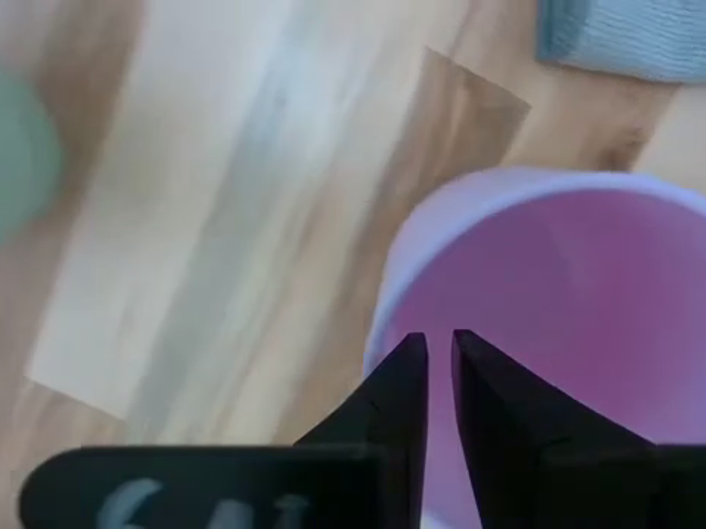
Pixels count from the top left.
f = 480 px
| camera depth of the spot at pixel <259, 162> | 7 in |
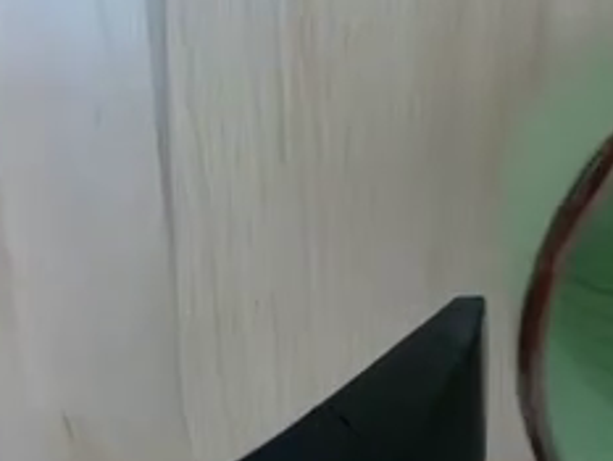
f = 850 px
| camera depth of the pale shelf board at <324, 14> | 8 in |
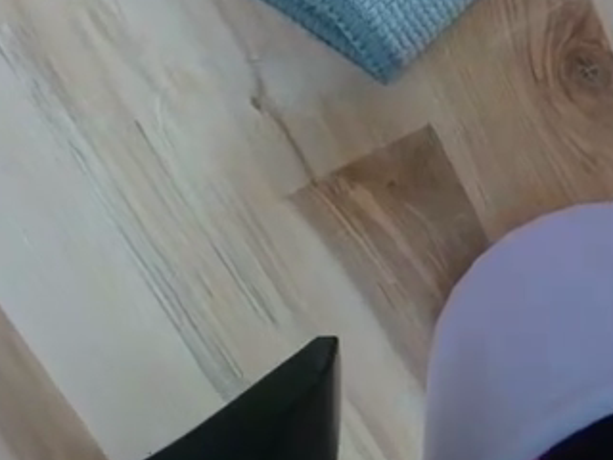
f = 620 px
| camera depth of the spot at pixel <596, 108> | 6 in |
